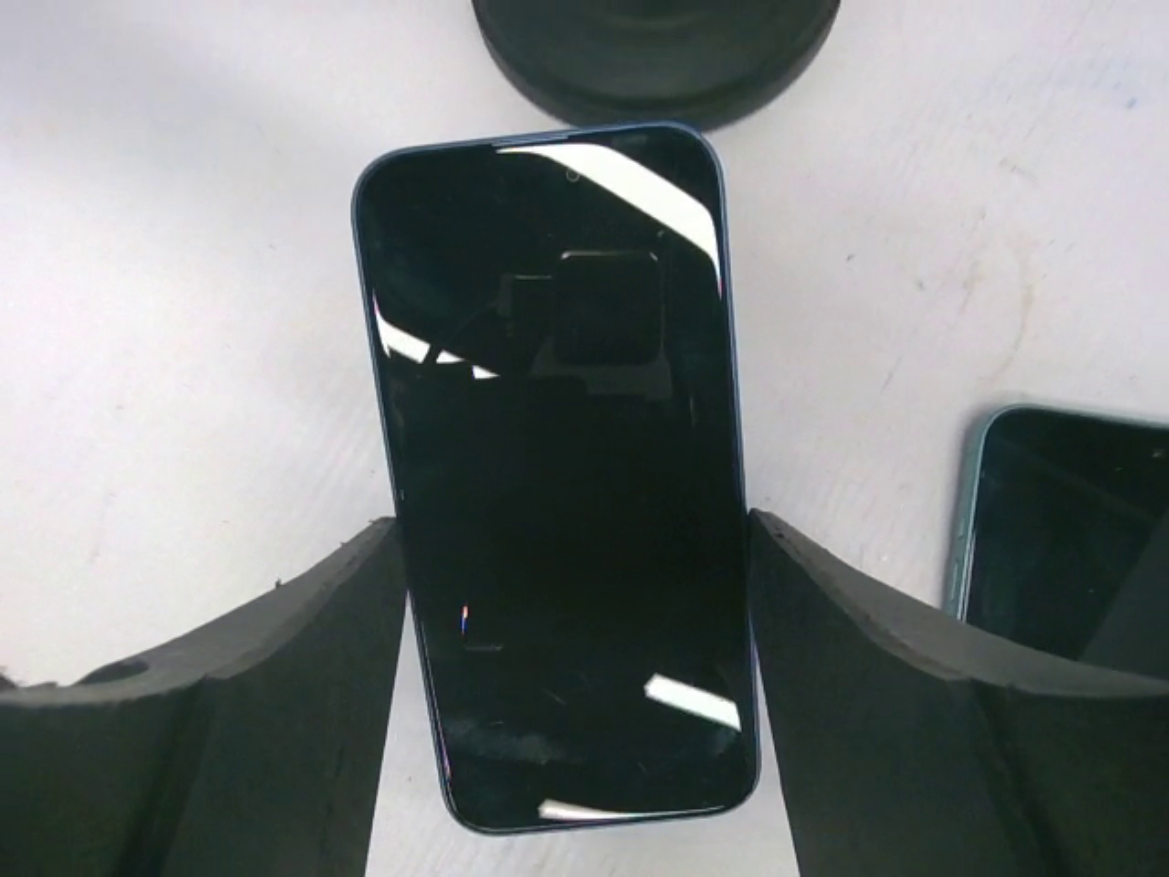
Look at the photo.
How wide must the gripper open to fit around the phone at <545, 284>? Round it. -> around 0.07 m
